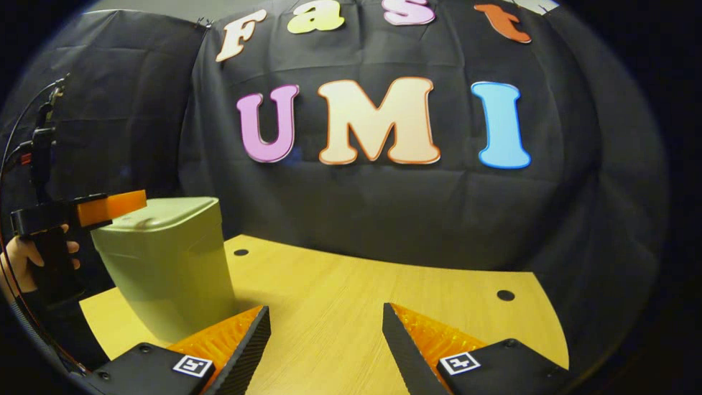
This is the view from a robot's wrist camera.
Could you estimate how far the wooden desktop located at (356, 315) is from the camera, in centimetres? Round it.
roughly 44 centimetres

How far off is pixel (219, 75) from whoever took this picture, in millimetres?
roughly 839 millimetres

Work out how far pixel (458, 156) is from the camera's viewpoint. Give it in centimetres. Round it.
roughly 60 centimetres

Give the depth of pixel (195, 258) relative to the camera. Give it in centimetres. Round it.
roughly 27 centimetres

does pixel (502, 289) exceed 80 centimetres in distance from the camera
no

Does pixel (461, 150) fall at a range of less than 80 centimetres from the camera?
yes

